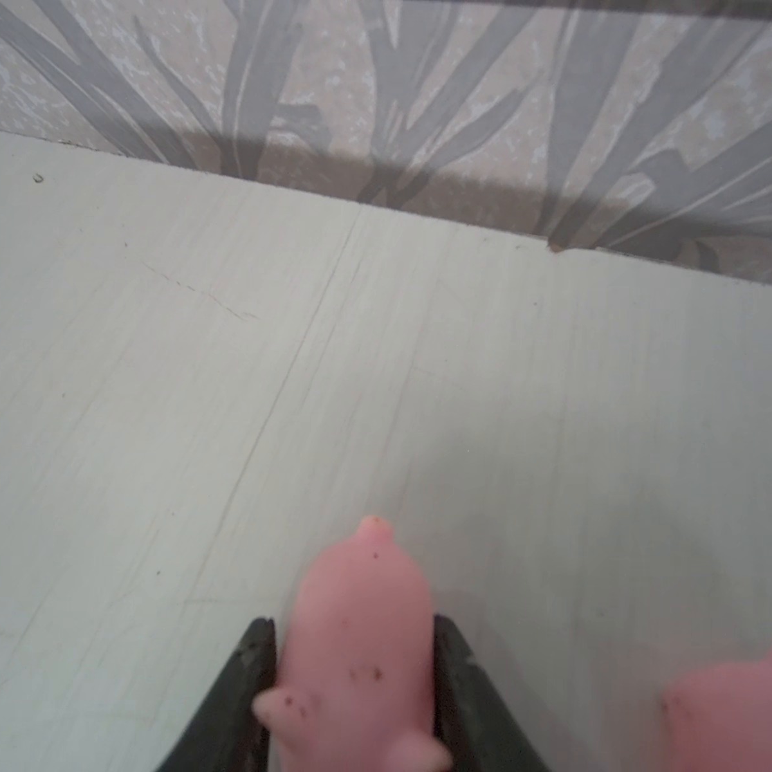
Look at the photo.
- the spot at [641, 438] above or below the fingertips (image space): above
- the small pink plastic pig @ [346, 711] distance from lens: 7 cm
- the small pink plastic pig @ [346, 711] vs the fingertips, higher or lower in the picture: lower
